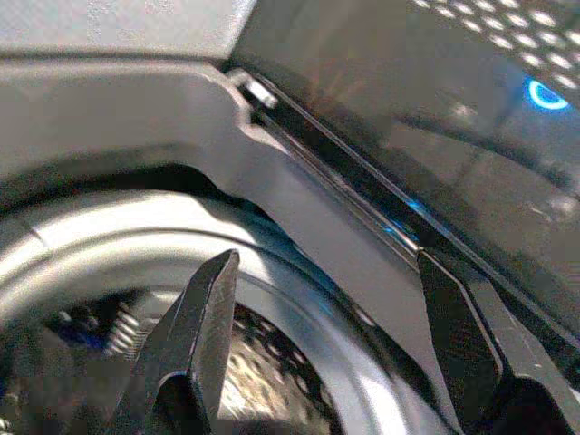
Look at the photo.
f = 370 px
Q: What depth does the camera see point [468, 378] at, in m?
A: Approx. 0.078 meters
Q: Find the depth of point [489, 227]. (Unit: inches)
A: Approx. 9.9 inches
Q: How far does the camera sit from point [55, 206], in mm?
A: Approx. 278 millimeters
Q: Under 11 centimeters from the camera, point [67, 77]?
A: No
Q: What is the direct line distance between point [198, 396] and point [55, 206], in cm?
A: Approx. 26.6 centimeters
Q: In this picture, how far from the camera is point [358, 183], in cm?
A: Approx. 26.8 centimeters
